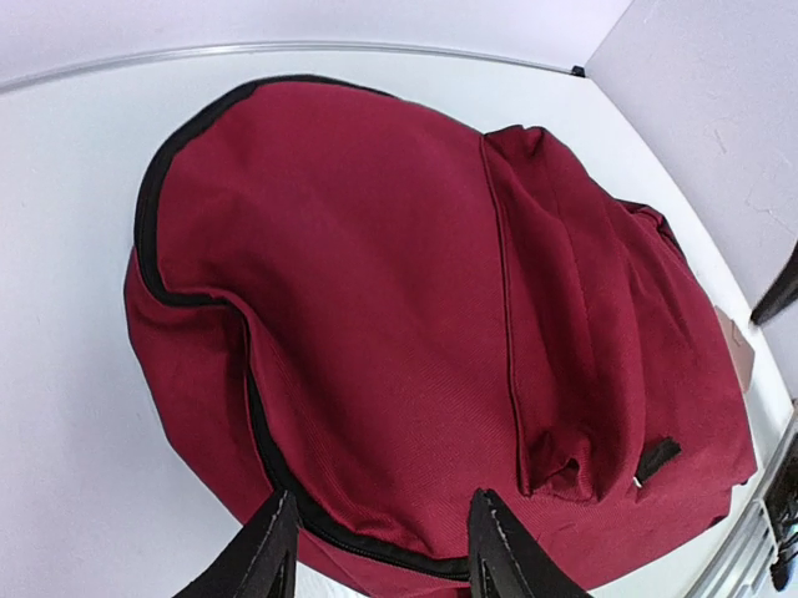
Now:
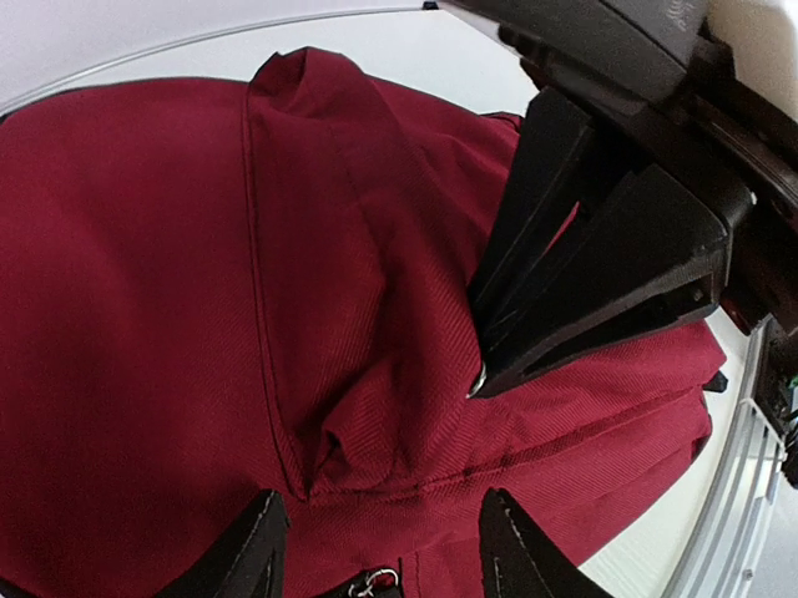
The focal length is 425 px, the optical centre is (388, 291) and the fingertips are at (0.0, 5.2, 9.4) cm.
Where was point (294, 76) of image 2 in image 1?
[529, 152]
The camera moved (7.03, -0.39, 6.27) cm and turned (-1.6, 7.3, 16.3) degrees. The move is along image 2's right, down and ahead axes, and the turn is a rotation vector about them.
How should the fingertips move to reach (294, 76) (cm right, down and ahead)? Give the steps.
Same point in image 1: (529, 152)
Lens distortion: too large to triangulate
Depth by eye ≈ 19.1 cm
Right of the camera ≈ -4.7 cm
Down from the camera ≈ -10.7 cm
Offset = (right, down, depth) - fingertips = (-4.7, -10.7, 19.1) - (0.0, 5.2, 9.4) = (-4.7, -15.9, 9.7) cm
Between the fingers? no
